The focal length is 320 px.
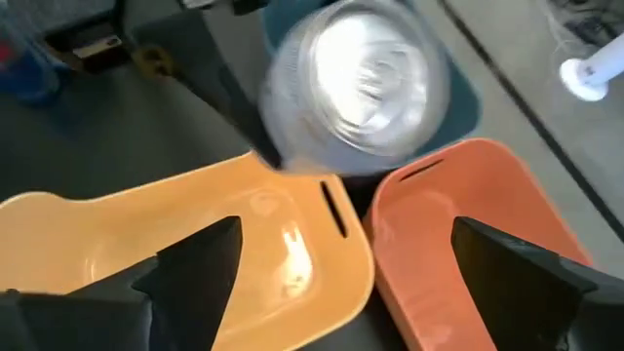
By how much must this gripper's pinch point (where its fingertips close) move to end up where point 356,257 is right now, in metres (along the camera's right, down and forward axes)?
(0.024, 0.053, 0.170)

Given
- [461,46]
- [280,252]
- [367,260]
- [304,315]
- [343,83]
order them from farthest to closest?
[461,46] > [280,252] > [304,315] > [367,260] > [343,83]

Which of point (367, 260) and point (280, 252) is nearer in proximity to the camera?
point (367, 260)

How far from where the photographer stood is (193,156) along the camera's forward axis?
1.307ft

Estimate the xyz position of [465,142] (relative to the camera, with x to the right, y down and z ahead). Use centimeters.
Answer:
(15.7, -3.5, 33.4)

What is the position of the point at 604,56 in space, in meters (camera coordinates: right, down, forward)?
(1.615, -0.675, 1.768)

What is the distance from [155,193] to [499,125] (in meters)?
1.721

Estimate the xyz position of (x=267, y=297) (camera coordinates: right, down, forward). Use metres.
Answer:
(-0.053, 0.133, 0.348)

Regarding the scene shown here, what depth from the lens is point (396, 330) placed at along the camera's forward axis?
14.37 inches

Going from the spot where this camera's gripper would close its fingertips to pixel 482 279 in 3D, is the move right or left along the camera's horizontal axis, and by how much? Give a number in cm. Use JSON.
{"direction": "right", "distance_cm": 3.6}

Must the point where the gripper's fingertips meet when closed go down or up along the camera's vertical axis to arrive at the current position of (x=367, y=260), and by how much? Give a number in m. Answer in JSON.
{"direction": "down", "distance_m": 0.052}

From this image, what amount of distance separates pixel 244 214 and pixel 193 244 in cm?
30.4

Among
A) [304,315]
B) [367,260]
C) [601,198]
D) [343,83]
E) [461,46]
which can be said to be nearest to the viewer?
[343,83]

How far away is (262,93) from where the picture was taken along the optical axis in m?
0.135

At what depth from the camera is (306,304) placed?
1.129ft

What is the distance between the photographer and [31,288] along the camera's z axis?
0.958ft

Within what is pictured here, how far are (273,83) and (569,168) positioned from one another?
196.9cm

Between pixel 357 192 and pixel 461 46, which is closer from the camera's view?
pixel 357 192

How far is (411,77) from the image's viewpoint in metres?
0.113

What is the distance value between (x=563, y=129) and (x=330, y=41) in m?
2.083

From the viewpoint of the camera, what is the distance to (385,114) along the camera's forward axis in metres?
0.110

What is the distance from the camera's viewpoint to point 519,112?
1683 mm

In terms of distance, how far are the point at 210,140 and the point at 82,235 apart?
0.174 meters

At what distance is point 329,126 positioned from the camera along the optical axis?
0.102 metres

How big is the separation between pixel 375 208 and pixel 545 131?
1815 millimetres

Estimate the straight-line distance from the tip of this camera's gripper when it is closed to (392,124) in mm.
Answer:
40
